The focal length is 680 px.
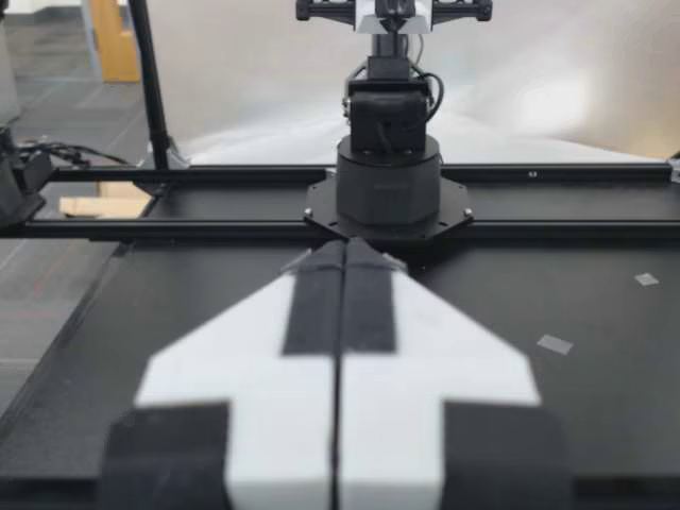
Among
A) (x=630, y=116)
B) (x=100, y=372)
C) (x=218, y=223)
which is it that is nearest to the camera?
(x=100, y=372)

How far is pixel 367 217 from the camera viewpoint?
0.737m

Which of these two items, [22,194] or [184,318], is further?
[22,194]

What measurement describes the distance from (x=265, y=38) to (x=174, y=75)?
13.8cm

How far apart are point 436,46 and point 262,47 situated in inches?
9.96

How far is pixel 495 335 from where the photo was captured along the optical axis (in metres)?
0.640

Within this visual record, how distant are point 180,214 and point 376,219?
0.294 metres

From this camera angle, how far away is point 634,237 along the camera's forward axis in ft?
2.625

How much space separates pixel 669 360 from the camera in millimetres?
600

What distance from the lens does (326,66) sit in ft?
3.181

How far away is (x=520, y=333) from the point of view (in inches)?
25.23

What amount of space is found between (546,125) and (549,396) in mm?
589

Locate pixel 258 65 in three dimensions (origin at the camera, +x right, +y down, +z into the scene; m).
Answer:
(-0.110, -0.284, 0.962)

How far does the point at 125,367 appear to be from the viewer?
61.3 centimetres

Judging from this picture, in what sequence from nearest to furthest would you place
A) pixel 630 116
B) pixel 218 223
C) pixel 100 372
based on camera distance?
1. pixel 100 372
2. pixel 218 223
3. pixel 630 116

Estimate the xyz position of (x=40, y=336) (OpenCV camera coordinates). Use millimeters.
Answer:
(-876, 212, 2004)

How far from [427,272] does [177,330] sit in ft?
0.895

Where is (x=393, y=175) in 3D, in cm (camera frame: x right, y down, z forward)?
(5.9, -9.2, 69.9)

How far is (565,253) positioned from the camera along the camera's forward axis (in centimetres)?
77.5

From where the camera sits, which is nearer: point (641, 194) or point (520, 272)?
point (520, 272)

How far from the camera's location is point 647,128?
1.021 metres

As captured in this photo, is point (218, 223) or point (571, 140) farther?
point (571, 140)

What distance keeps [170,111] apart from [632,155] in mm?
691
